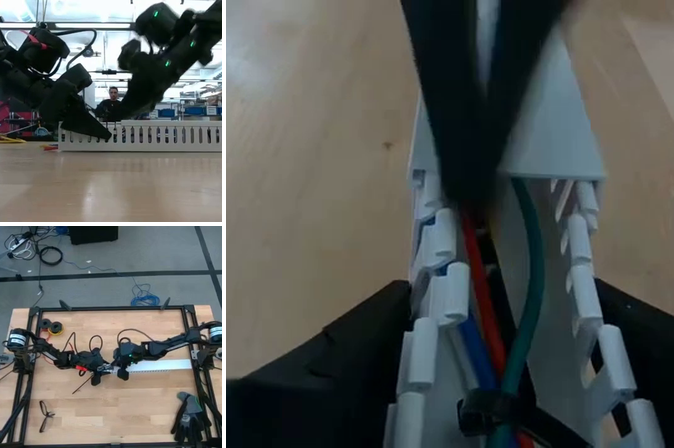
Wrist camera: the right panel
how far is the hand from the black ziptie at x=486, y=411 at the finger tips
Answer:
About 30 mm.
